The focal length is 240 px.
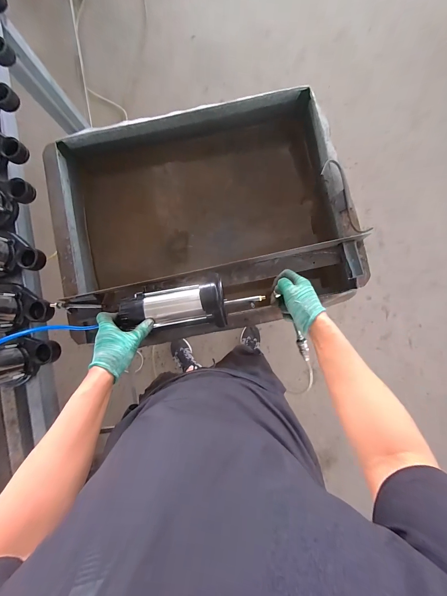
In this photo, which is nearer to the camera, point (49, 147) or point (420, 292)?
point (49, 147)

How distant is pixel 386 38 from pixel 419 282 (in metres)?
1.54

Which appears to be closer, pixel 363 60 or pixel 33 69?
pixel 33 69

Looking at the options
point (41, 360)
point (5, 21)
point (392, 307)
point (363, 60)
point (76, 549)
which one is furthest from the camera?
point (363, 60)

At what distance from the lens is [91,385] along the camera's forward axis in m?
0.40

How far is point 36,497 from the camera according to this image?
1.021ft

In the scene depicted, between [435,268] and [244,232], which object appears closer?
[244,232]

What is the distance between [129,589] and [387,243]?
5.902 feet

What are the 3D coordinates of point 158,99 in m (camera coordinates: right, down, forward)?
(-0.372, -1.140, 1.378)

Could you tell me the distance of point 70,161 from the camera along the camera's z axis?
684 millimetres

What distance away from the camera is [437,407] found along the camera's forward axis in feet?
4.22

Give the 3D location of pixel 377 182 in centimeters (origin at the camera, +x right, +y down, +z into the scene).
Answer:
(98.4, -74.0, 153.8)

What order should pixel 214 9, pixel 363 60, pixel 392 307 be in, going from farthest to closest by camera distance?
pixel 214 9, pixel 363 60, pixel 392 307

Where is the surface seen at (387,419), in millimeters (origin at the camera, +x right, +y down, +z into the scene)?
(234, 174, 343)

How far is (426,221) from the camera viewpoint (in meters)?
1.43

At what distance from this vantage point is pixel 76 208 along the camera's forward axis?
2.333 feet

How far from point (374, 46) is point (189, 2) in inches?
50.19

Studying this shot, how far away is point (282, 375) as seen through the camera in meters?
1.37

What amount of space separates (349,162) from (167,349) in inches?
61.00

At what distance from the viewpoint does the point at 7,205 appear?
616 mm

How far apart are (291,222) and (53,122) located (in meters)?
1.13

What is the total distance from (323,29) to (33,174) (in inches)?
75.76

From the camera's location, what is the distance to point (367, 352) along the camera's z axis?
140.3 cm
